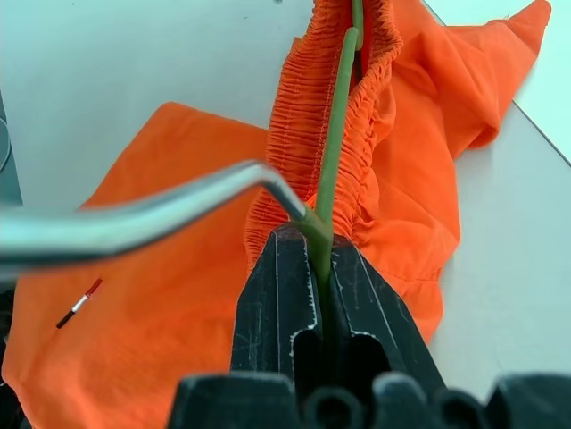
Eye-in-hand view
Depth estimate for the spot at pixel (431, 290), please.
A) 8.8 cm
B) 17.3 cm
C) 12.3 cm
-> B)
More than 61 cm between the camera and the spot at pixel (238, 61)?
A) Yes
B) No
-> B)
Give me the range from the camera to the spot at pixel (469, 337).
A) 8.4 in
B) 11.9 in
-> A)
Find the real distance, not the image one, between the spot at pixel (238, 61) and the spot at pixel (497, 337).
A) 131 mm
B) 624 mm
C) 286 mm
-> C)
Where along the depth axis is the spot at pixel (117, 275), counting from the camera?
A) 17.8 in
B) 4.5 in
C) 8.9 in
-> C)
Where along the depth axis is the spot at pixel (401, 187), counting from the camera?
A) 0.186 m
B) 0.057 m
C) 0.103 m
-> A)
